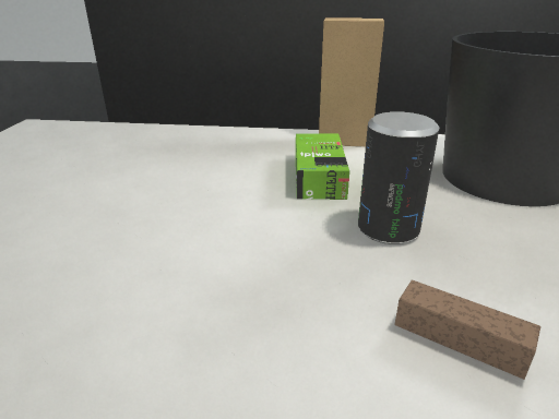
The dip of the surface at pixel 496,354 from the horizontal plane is 90°.
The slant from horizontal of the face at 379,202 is 90°.
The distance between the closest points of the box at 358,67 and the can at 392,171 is 213 mm.
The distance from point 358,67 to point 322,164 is 192 mm.
